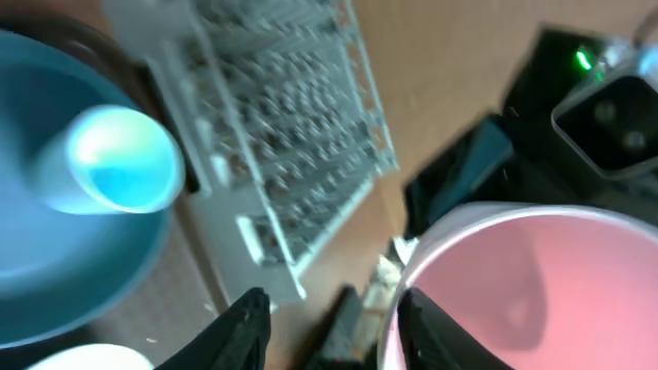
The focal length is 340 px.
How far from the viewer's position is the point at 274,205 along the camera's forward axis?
505 mm

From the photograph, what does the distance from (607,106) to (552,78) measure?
0.070 m

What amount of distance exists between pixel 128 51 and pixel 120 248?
0.648ft

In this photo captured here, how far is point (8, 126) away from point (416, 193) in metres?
0.299

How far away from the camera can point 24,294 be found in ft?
0.782

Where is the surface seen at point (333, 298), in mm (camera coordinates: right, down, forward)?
(8, 212, 629)

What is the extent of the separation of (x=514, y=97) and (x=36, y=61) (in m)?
0.336

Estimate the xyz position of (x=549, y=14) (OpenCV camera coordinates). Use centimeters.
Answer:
(47.6, -36.9, 71.8)

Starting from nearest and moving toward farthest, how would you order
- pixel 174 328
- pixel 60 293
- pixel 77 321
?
pixel 77 321
pixel 60 293
pixel 174 328

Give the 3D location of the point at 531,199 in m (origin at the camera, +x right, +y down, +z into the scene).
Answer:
(0.105, 0.007, 0.174)

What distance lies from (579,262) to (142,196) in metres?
0.272

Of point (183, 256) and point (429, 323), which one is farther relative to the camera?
point (183, 256)

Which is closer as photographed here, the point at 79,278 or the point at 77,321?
the point at 77,321

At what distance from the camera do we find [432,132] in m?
0.881

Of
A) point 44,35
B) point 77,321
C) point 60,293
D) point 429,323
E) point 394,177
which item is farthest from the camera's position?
point 394,177

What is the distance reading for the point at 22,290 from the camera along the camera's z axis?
23.9 cm

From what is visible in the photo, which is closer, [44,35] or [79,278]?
[79,278]

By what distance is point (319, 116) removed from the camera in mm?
656

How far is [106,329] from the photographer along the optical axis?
28.6cm

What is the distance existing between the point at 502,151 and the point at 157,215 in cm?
27.7

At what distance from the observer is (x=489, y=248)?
117 mm

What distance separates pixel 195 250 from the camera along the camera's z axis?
0.375 meters

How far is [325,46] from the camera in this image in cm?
69.8
